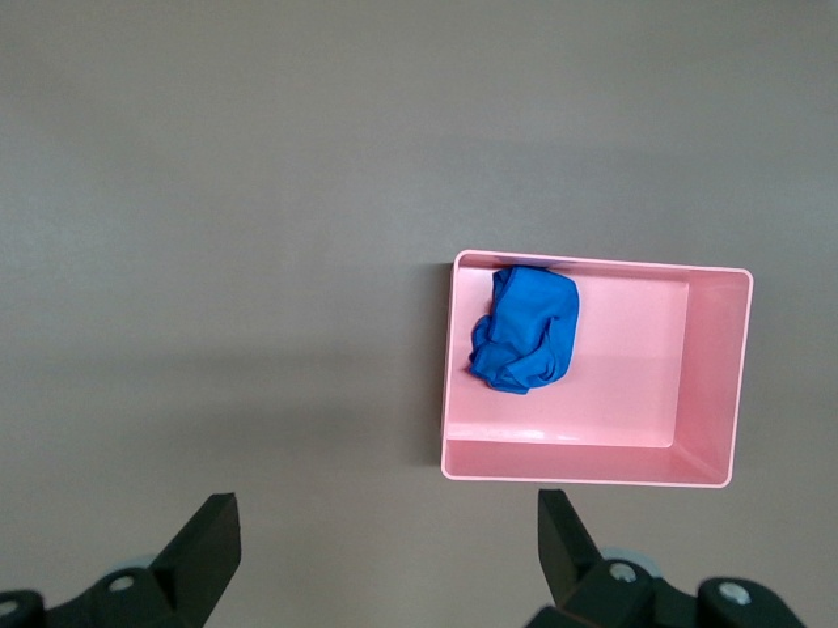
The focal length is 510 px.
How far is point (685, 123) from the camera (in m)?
0.618
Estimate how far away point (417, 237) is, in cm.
61.3
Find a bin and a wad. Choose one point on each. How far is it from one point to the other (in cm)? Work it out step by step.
Bin: pixel (714, 381), depth ≈ 58.7 cm
Wad: pixel (527, 327), depth ≈ 58.4 cm
Gap across the image ≈ 22.9 cm
Depth gap = 58.7 − 58.4 = 0.3 cm
Total distance = √(gap across the image² + depth gap²) = √(22.9² + 0.3²) = 22.9 cm
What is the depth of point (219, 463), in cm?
62.4
